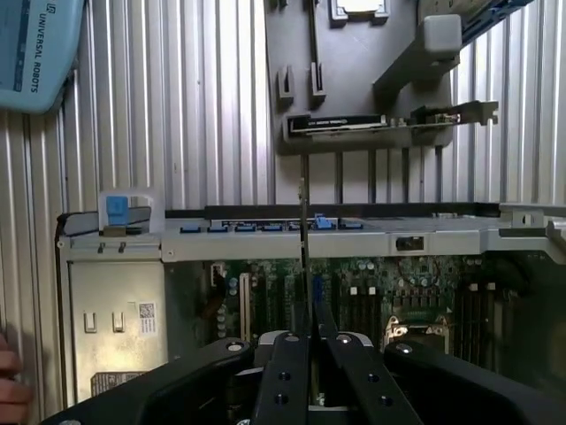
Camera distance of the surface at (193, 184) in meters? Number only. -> 0.403
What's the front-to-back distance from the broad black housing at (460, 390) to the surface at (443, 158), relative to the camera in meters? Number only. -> 0.328
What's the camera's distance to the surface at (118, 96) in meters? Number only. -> 0.395
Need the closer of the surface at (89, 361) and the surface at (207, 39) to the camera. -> surface at (89, 361)
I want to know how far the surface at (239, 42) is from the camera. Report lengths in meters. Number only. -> 0.396
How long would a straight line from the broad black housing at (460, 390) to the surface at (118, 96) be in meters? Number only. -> 0.427
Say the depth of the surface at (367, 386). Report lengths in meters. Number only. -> 0.081
